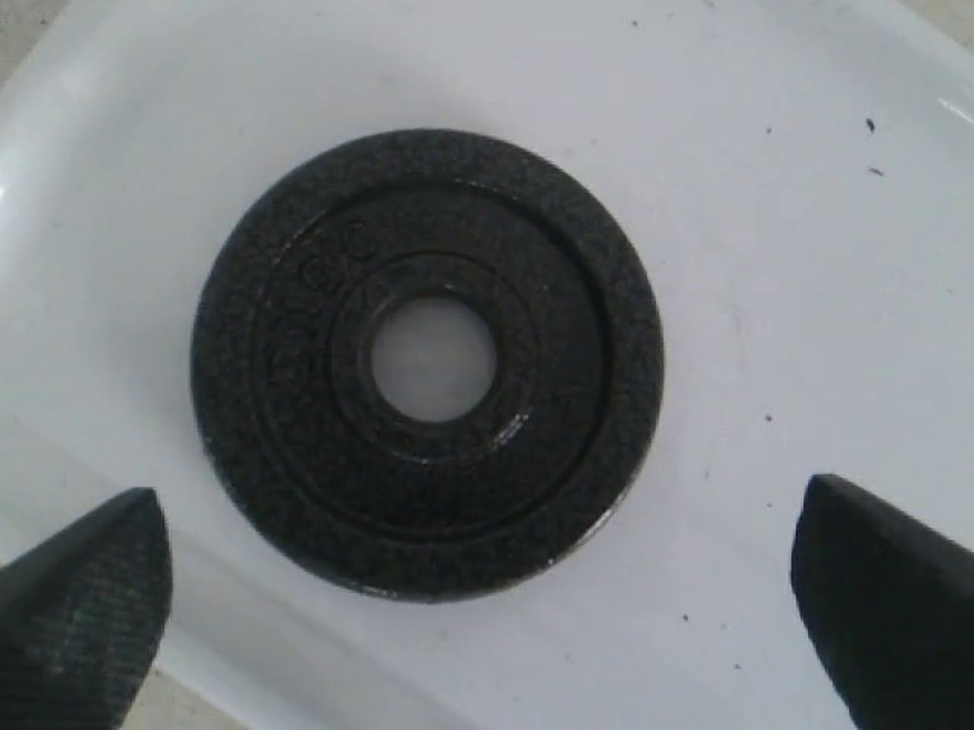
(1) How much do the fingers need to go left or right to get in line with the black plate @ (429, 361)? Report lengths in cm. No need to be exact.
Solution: 1 centimetre left
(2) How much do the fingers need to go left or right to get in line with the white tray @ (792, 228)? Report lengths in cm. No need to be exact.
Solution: 7 centimetres right
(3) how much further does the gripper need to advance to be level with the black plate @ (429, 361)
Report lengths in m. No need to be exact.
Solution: ~0.04 metres
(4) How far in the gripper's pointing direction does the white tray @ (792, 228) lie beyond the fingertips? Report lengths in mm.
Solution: ~63 millimetres
